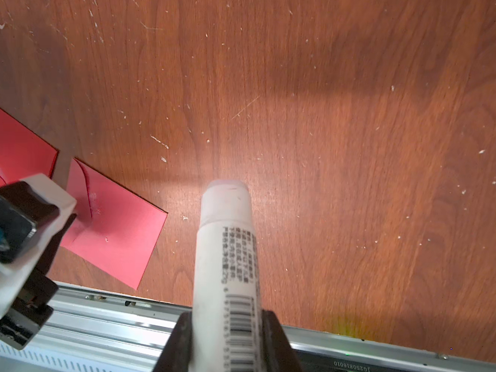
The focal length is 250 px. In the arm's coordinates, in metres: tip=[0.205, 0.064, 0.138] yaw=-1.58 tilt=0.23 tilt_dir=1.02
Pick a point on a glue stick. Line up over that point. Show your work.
Glue stick: at (225, 259)
Where the gripper would land: (261, 194)
Offset right in the image ~ -0.002 m
Offset up in the image ~ 0.028 m, ignoring height (the point only appears below the landing spot because of the viewpoint)
Image right, in the arm's axes = (cos(yaw), sin(yaw)) = (cos(-1.58), sin(-1.58)) = (-0.009, -1.000)
Image up, in the arm's axes = (-sin(yaw), cos(yaw)) = (1.000, -0.009)
Move = offset right * image right + offset up * image up = -0.002 * (-0.009, -1.000) + 0.028 * (1.000, -0.009) = (0.028, 0.002) m
New position = tip + move = (0.205, 0.064) + (0.028, 0.002) = (0.233, 0.066) m
Distance to move = sqrt(0.028**2 + 0.002**2) = 0.028 m
Lined up to begin with (within 0.02 m)? 0.028 >= 0.02, so no
